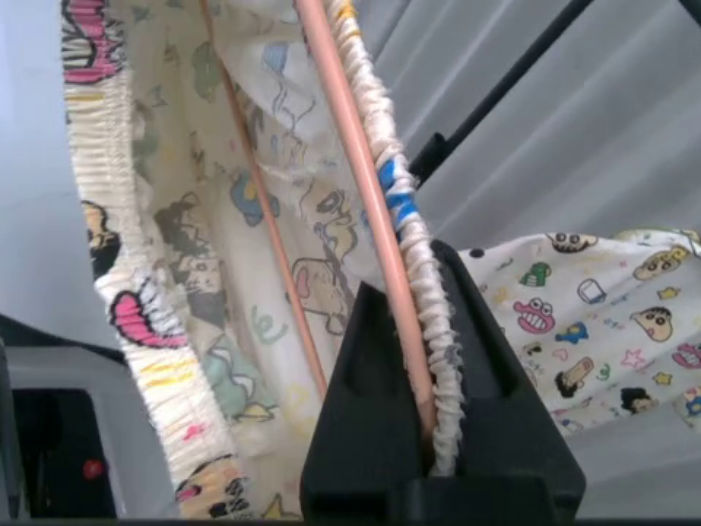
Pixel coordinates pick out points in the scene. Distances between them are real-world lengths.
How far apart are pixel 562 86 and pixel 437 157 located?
1.967 feet

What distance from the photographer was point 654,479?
1.053m

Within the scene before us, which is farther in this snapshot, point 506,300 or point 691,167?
point 691,167

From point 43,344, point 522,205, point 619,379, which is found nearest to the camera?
point 619,379

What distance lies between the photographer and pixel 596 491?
116.5 cm

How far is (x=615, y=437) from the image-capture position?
45.15 inches

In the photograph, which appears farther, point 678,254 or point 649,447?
point 649,447

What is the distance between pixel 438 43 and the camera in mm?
1480

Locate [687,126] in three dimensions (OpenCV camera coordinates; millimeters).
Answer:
(726, -295, 971)

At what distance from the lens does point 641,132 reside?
41.29 inches

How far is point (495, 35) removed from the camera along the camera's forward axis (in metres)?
1.314

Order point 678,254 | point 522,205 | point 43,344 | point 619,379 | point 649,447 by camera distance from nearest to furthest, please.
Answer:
1. point 678,254
2. point 619,379
3. point 43,344
4. point 649,447
5. point 522,205

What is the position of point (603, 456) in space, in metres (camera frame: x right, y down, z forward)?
(0.648, 0.495, 1.163)

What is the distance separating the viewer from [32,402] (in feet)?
2.552

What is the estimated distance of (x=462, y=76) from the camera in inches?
56.47

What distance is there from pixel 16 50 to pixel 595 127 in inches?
60.93

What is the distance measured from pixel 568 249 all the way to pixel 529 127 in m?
0.934

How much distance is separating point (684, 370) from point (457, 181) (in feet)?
3.458

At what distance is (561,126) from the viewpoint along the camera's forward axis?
121.1cm

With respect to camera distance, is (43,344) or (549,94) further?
(549,94)

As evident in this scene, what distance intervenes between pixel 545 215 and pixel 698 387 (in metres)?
0.765

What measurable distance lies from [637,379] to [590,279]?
0.736 ft

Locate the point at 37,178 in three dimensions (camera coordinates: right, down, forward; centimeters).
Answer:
(-76.2, -20.5, 116.8)
